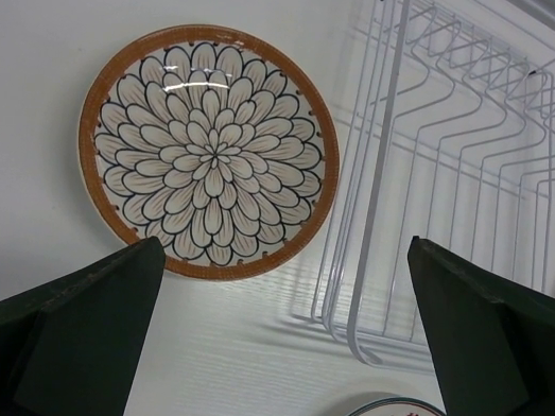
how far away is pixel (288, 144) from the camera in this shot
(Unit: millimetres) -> It's about 373 millimetres away.
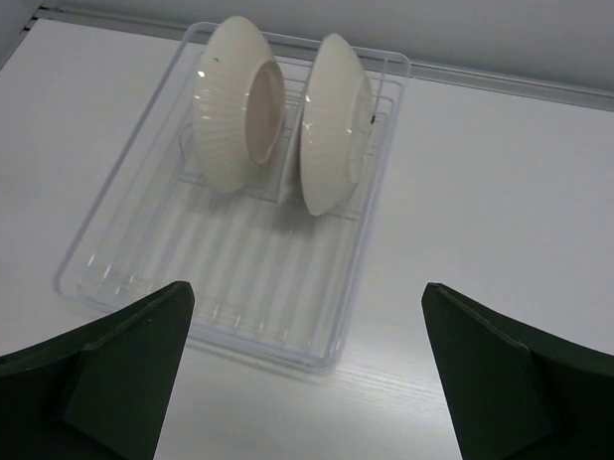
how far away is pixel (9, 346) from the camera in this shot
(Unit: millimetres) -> It's about 490 millimetres away.
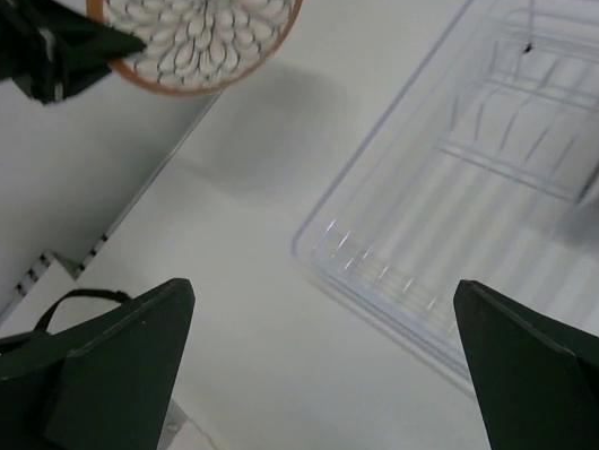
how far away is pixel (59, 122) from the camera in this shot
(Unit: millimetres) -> It's about 728 millimetres away.
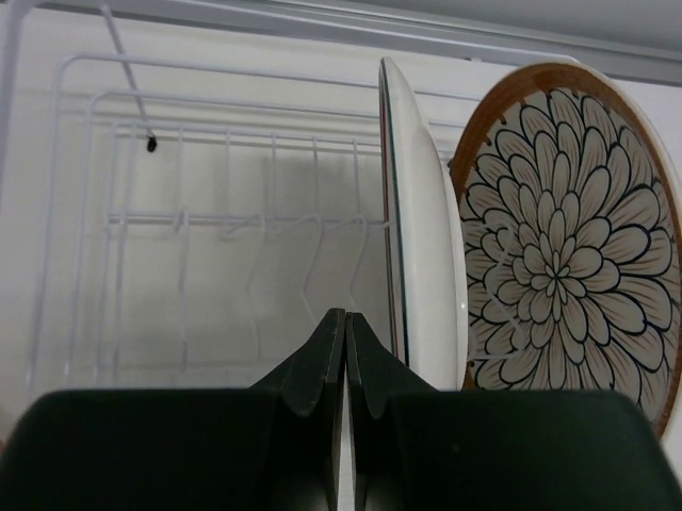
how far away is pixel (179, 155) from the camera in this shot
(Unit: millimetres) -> It's about 297 millimetres away.
